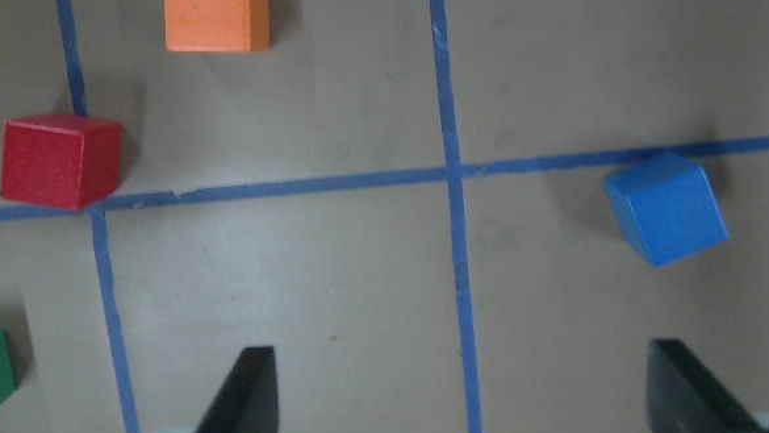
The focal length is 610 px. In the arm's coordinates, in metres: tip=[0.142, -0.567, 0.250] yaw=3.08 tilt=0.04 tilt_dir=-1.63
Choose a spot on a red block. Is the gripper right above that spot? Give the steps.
Red block: at (61, 162)
Where the gripper would land: (434, 198)
Gap right in the picture ≈ -0.222 m
Gap up in the picture ≈ 0.034 m
Picture right, in the arm's axes = (cos(yaw), sin(yaw)) = (cos(3.08), sin(3.08)) = (-0.998, 0.062)
Picture up, in the arm's axes = (-sin(yaw), cos(yaw)) = (-0.062, -0.998)
Move = gap right · picture right + gap up · picture up = -0.222 · (-0.998, 0.062) + 0.034 · (-0.062, -0.998) = (0.219, -0.048) m
Target = tip + move = (0.142, -0.567) + (0.219, -0.048) = (0.361, -0.615) m
Length of the move = √(0.219² + (-0.048)²) = 0.224 m
Lined up (within 0.02 m)? 0.224 ≥ 0.02, so no
